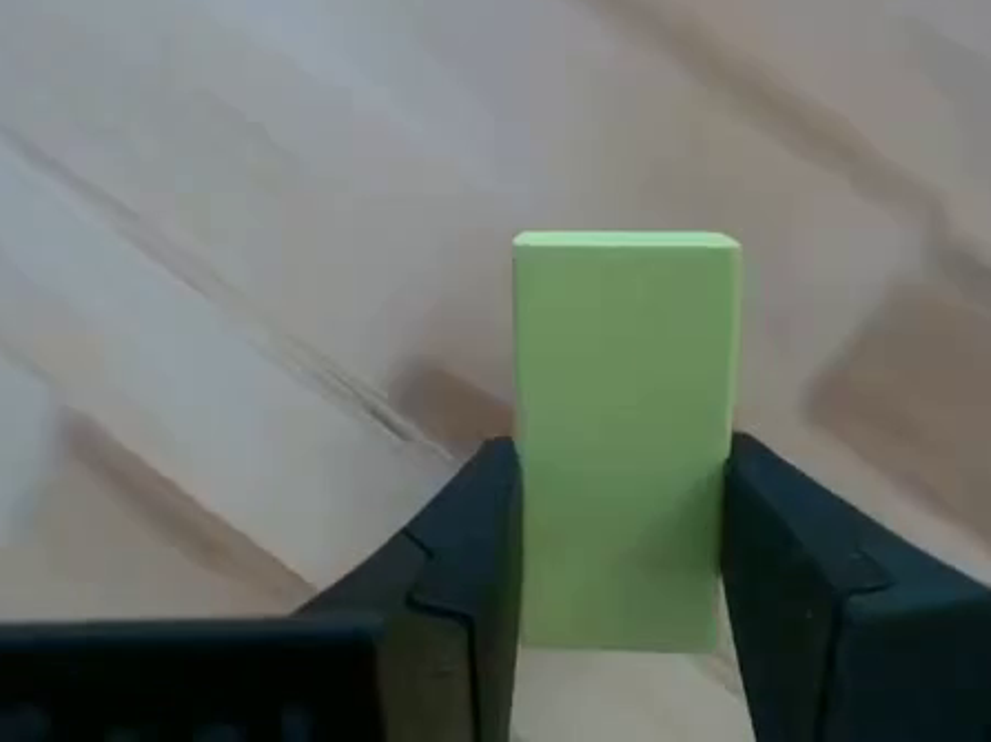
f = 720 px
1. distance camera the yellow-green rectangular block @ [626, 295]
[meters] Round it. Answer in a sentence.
The distance from the camera to the yellow-green rectangular block @ [626, 295] is 0.09 m.
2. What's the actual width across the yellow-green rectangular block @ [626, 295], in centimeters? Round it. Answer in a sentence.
A grasp on the yellow-green rectangular block @ [626, 295] requires a jaw opening of about 3 cm.
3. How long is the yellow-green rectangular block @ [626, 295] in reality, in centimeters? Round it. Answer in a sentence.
Physically, the yellow-green rectangular block @ [626, 295] is about 6 cm in length.
